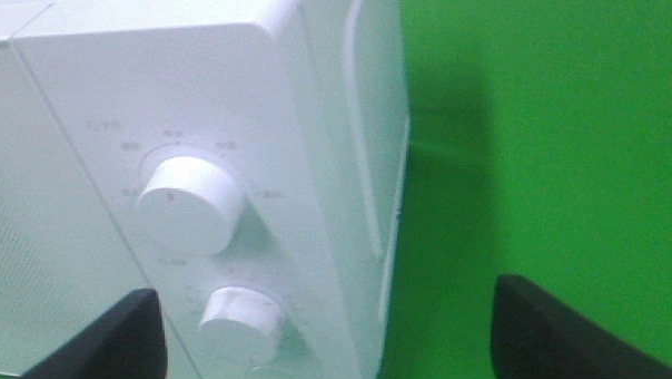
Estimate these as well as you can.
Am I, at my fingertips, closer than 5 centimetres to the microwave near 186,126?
No.
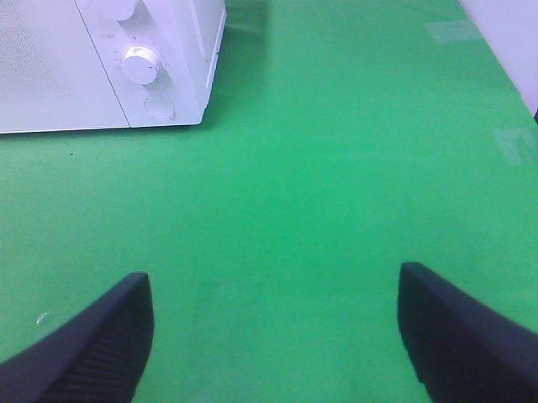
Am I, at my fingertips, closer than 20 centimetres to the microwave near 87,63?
No.
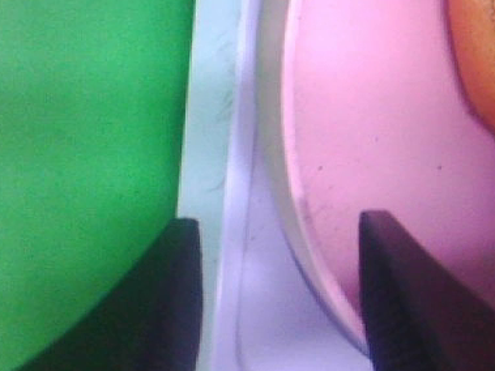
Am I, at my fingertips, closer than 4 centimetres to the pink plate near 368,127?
No.
